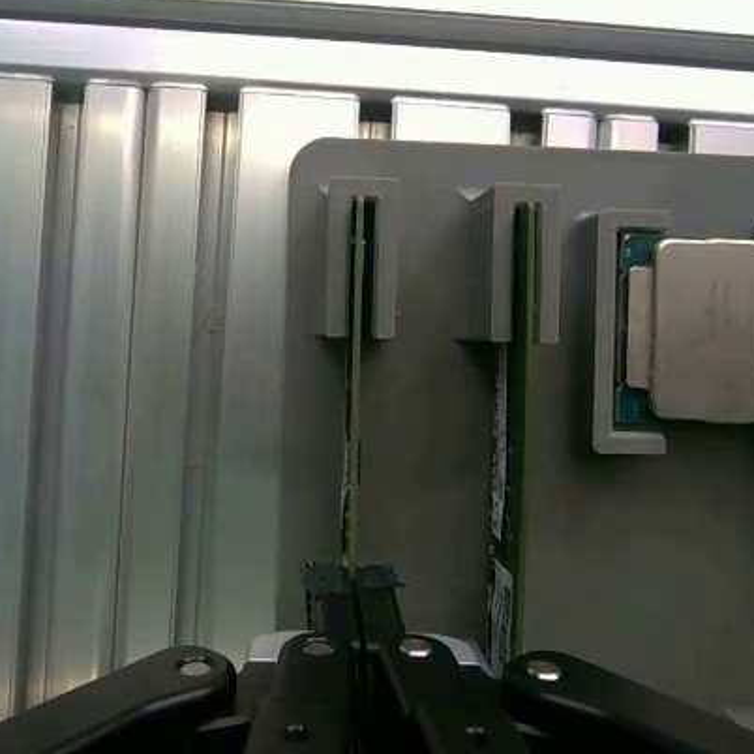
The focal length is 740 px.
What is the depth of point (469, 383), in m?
0.18
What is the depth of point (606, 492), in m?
0.18
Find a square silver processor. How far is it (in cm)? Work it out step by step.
Location: (730, 317)
Edges: (729, 423), (733, 241)
Apparent span = sqrt((733 - 729)**2 + (423 - 241)**2) = 182 px
Real span ~ 4.3 cm
Distance = focal length * real span / apparent span = 740 * 4.3 / 182 = 17.5 cm
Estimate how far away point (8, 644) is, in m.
0.18
